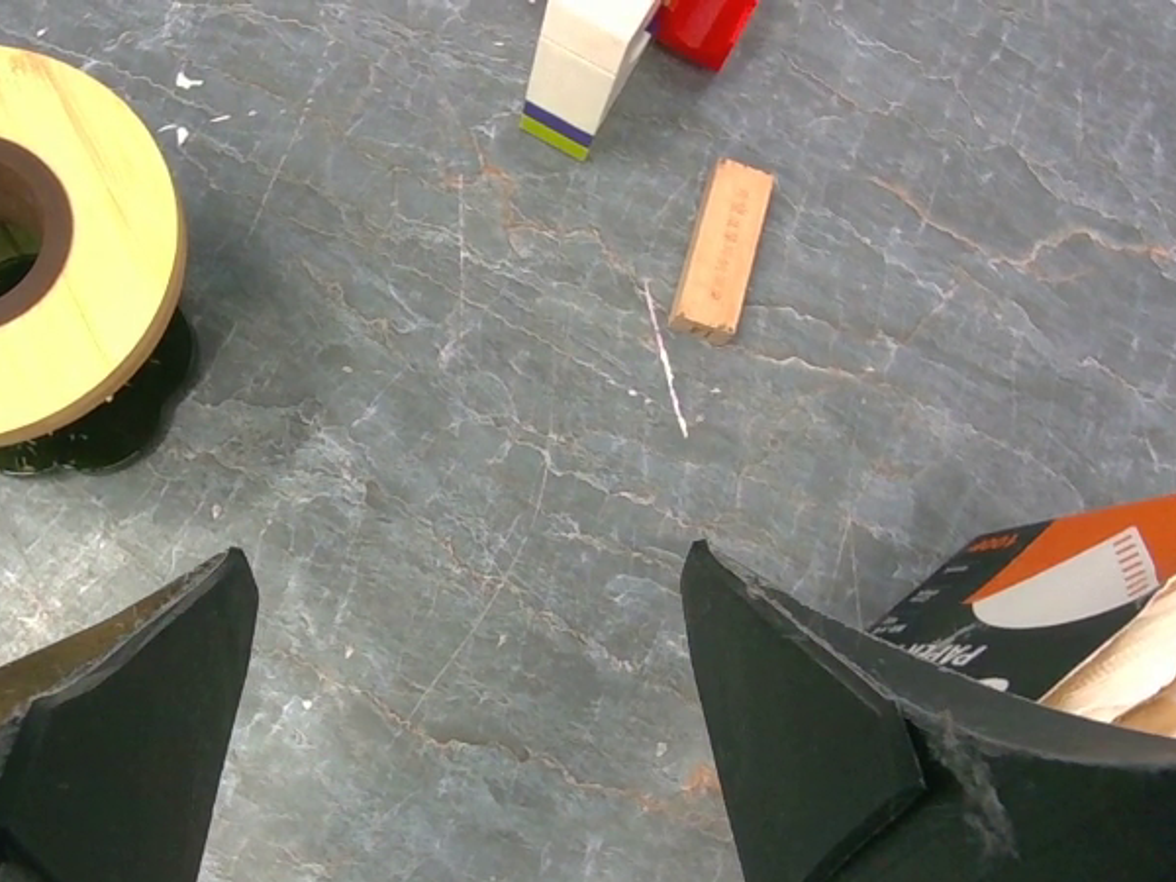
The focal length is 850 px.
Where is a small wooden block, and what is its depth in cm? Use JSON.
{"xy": [720, 263], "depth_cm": 34.3}
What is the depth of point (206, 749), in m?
0.122
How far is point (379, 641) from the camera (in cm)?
31.7
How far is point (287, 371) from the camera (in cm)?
33.4
